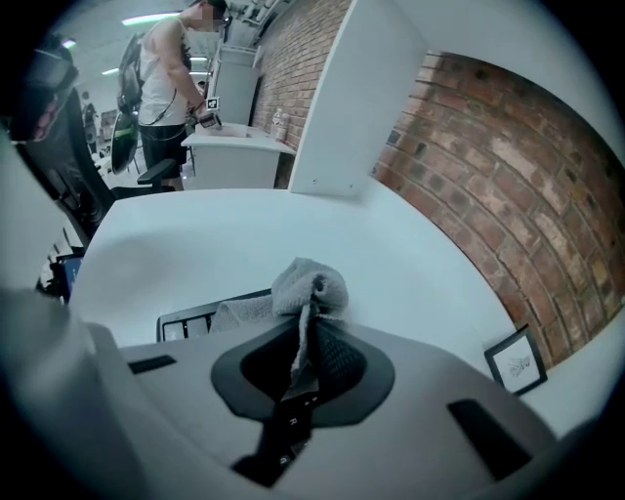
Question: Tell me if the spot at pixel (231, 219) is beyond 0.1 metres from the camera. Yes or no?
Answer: Yes.

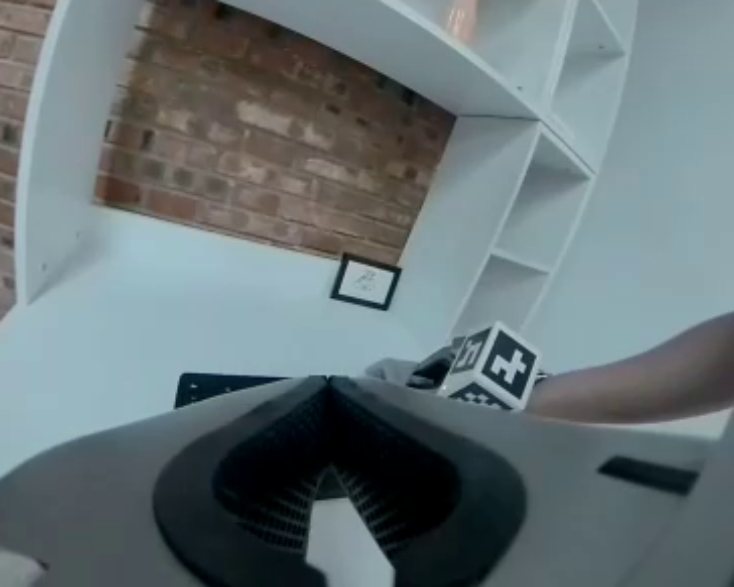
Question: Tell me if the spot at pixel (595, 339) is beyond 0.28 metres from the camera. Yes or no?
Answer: Yes.

